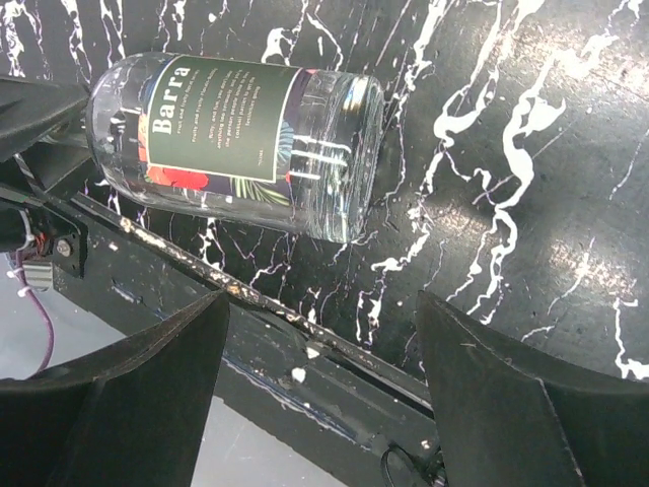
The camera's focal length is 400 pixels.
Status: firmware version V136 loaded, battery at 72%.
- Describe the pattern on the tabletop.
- White marble-like veins on black
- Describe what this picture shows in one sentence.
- A clear glass bottle with a dark green label lies on its side on a black surface with white veins, with dark gripper fingers at the edge of the view.
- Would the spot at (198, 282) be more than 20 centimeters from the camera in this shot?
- Yep
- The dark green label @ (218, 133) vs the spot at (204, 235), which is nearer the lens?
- The dark green label @ (218, 133)
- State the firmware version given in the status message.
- The firmware version is V136.
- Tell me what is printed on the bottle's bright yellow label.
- The label is dark green, not yellow; its large word reads "Barra".
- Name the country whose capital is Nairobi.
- Kenya
